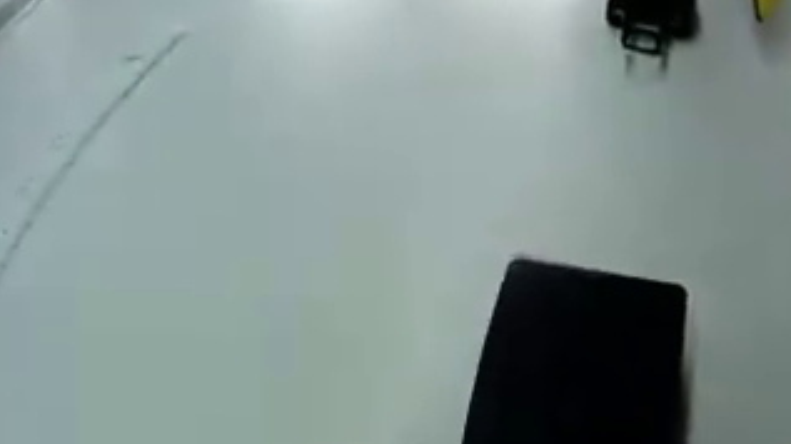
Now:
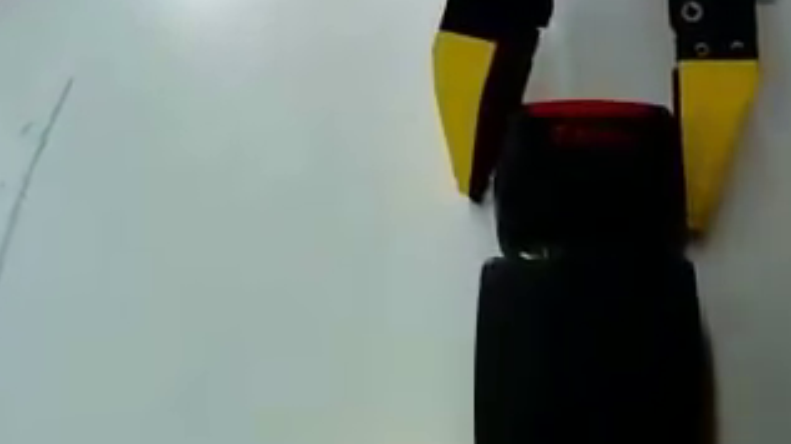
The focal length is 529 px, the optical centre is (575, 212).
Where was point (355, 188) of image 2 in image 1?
[417, 182]
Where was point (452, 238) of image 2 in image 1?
[488, 252]
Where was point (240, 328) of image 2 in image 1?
[282, 265]
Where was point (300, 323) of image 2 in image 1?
[337, 274]
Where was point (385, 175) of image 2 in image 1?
[446, 178]
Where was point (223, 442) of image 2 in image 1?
[231, 353]
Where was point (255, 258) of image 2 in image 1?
[314, 214]
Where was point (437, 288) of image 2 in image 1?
[466, 275]
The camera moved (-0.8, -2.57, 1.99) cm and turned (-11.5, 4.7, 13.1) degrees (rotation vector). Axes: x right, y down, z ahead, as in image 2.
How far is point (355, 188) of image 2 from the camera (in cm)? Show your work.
Match in image 1: (417, 182)
Lens distortion: too large to triangulate
Estimated depth ≈ 16.4 cm
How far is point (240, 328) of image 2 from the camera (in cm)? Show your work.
Match in image 1: (282, 265)
Lens distortion: too large to triangulate
Estimated depth ≈ 14.0 cm
